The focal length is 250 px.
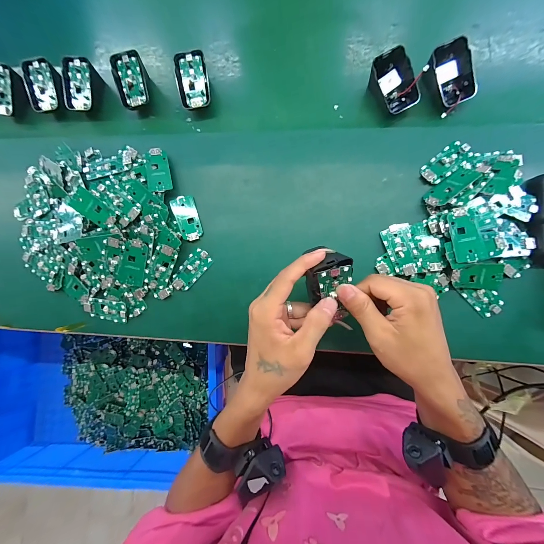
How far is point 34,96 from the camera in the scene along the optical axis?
0.382m

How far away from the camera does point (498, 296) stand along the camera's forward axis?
0.308 meters

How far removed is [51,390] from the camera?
800mm

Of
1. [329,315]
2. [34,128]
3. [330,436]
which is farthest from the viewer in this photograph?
[34,128]

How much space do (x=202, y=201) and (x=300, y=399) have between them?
34.4 cm

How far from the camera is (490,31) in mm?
336

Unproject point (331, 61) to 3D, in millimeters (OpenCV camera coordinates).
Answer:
(138, -490, 584)

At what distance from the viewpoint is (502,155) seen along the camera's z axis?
0.309 metres

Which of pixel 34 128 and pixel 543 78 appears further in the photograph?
pixel 34 128

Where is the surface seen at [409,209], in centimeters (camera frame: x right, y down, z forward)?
(17.9, -8.1, 32.5)

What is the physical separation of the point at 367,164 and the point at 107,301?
402mm

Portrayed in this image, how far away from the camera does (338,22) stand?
55.6cm

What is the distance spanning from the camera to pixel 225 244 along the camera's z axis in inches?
13.71

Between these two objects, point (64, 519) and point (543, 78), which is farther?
point (64, 519)

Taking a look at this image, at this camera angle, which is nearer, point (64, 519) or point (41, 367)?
point (41, 367)

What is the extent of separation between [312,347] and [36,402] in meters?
0.990

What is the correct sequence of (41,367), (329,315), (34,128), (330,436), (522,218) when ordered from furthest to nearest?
(41,367), (34,128), (330,436), (522,218), (329,315)

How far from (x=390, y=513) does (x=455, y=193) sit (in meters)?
0.378

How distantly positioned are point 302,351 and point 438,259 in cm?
21.4

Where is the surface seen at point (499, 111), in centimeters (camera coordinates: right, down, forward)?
(29.7, -21.0, 32.7)

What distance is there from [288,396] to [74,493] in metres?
1.469

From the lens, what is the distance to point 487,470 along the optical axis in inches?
9.78

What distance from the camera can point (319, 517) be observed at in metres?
0.264
